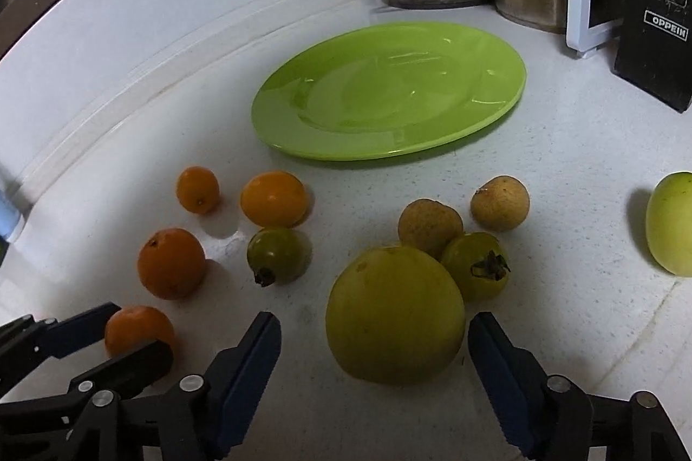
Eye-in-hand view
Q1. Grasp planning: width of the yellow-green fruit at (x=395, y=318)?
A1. 1.8 inches

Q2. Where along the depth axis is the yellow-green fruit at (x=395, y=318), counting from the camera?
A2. 3.8 inches

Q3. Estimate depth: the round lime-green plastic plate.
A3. 9.9 inches

